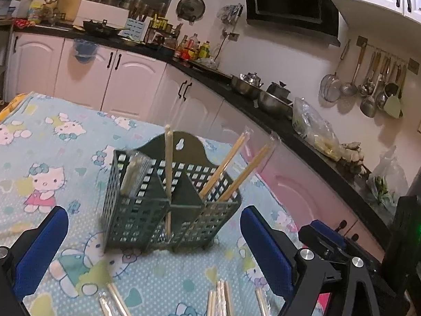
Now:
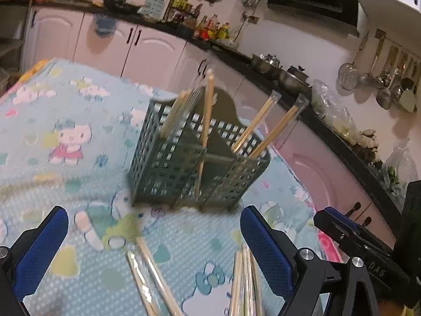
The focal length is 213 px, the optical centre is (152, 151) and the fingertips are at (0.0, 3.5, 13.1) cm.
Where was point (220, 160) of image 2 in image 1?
[187, 207]
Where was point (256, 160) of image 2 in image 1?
[226, 204]
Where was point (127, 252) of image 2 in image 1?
[99, 298]
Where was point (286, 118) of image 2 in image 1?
[261, 154]
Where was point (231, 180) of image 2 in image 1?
[201, 223]
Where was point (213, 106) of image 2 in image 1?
[179, 153]
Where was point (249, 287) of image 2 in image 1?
out of view
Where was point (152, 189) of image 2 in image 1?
[121, 238]
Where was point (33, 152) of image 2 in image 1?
[9, 200]
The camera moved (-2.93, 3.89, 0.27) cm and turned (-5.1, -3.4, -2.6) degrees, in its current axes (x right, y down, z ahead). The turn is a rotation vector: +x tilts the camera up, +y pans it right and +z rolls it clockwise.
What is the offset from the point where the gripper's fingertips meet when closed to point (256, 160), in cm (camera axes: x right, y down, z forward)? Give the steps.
Same point in image 1: (226, 204)
Lens distortion: too large to triangulate
Estimated depth ≈ 26.8 cm
Right of the camera ≈ 14.2 cm
Down from the camera ≈ 1.3 cm
From the fingertips = (right, down, depth) − fingertips = (14.2, 1.3, 26.8) − (0.0, 3.5, 13.1) = (14.2, -2.2, 13.7) cm
Between the fingers? no
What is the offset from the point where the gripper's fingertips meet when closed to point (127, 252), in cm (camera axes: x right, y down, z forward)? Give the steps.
Same point in image 1: (99, 298)
Lens distortion: too large to triangulate
Estimated depth ≈ 21.6 cm
Right of the camera ≈ -2.8 cm
Down from the camera ≈ 11.2 cm
From the fingertips = (right, down, depth) − fingertips = (-2.8, 11.2, 21.6) − (0.0, 3.5, 13.1) = (-2.8, 7.7, 8.5) cm
Between the fingers? no
